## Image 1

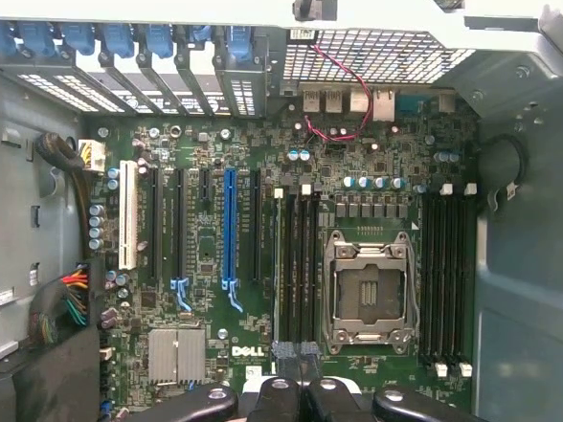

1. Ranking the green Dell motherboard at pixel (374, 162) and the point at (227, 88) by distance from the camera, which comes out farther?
the green Dell motherboard at pixel (374, 162)
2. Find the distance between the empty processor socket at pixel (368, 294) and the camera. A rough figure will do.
32 cm
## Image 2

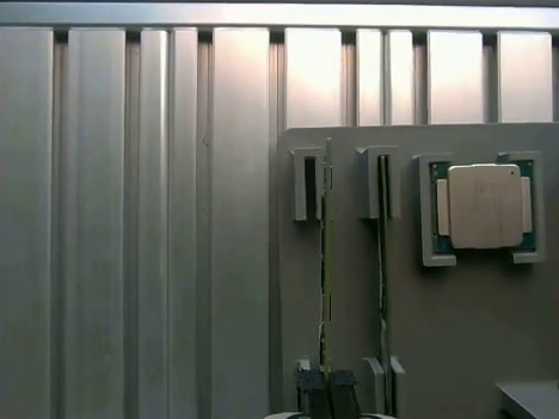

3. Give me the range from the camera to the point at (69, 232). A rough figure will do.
26 cm
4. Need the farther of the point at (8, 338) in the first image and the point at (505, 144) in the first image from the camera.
the point at (505, 144) in the first image
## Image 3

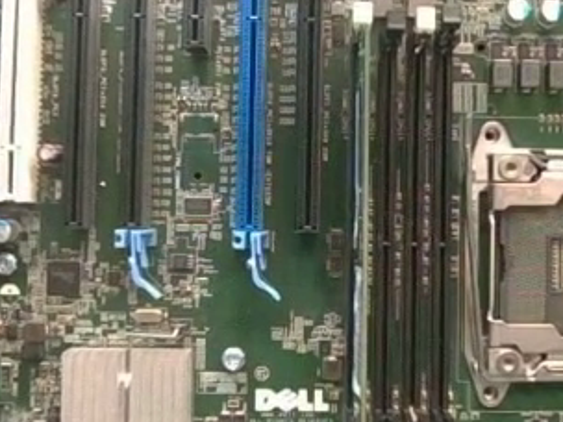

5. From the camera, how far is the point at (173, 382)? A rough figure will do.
26 cm
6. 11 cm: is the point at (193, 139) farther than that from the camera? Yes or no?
yes
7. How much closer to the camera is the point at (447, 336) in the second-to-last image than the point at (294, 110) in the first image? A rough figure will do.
7 cm
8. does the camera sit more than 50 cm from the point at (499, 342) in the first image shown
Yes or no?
no
